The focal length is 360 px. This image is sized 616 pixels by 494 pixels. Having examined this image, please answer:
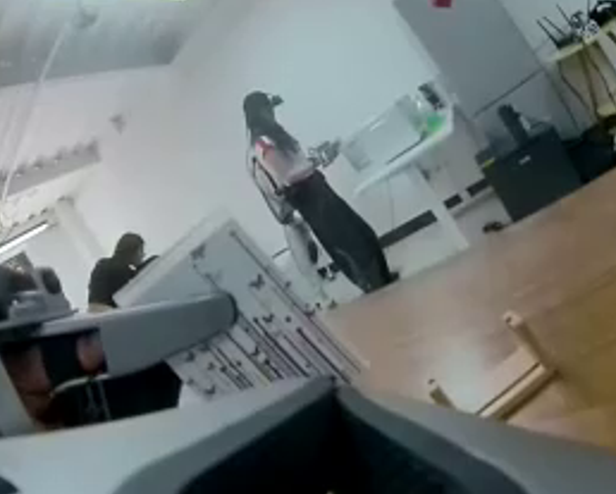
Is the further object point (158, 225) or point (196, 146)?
point (158, 225)

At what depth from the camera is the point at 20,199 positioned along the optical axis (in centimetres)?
391.5

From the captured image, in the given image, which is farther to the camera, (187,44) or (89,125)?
(89,125)

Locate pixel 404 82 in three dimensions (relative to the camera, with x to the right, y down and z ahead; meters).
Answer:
(0.727, -1.233, 2.467)

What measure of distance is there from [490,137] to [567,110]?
512 mm

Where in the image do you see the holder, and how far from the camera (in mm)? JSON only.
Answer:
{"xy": [516, 366], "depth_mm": 301}

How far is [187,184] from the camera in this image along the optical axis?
3.877 m

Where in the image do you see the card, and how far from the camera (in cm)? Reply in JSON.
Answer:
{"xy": [259, 316], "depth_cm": 22.0}

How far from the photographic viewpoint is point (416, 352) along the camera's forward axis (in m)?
0.453

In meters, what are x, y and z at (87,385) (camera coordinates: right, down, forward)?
(-0.122, 0.079, 0.183)

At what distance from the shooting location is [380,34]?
2.367 metres

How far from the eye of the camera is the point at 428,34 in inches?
68.72

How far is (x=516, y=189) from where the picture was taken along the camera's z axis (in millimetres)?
1621

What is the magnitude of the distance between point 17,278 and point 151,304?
95mm

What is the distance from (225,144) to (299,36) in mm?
1292

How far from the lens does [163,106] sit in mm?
3549

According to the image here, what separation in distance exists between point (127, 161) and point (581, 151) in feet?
14.948

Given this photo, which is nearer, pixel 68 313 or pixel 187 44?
pixel 68 313

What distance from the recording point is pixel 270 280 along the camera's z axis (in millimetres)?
221
